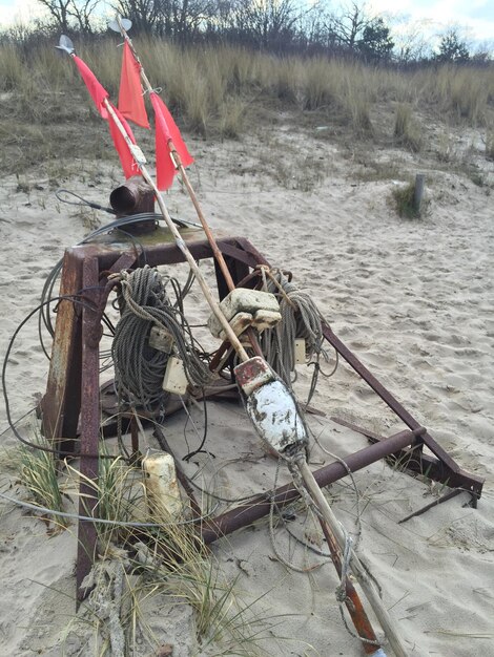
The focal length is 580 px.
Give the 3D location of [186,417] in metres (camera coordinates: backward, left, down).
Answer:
(-2.95, 0.31, 0.45)

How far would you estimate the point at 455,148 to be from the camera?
8.96 meters

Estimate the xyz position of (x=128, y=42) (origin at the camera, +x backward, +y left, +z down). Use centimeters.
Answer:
(-286, 58, -141)

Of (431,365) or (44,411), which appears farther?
(431,365)

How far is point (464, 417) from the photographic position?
10.8 feet

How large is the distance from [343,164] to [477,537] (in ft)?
21.0

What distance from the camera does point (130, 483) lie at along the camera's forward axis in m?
2.24

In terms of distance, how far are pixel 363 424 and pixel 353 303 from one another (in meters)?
1.69

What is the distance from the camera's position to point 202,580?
1782 millimetres

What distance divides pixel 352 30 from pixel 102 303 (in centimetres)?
1954

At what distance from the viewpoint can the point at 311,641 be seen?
5.88 feet

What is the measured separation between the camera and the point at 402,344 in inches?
162

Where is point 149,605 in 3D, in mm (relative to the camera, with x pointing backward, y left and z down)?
(-1799, 302, 860)

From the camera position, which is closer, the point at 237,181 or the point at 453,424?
the point at 453,424

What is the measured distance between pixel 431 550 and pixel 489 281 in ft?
11.6

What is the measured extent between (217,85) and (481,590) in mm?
8100

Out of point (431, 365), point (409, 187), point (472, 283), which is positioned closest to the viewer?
point (431, 365)

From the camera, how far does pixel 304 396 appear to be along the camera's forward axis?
345 cm

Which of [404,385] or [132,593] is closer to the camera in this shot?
[132,593]

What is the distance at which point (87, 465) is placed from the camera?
1.94 m

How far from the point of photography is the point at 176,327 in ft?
6.84

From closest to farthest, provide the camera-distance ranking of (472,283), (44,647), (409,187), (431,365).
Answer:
(44,647) → (431,365) → (472,283) → (409,187)

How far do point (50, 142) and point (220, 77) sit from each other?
3.36m
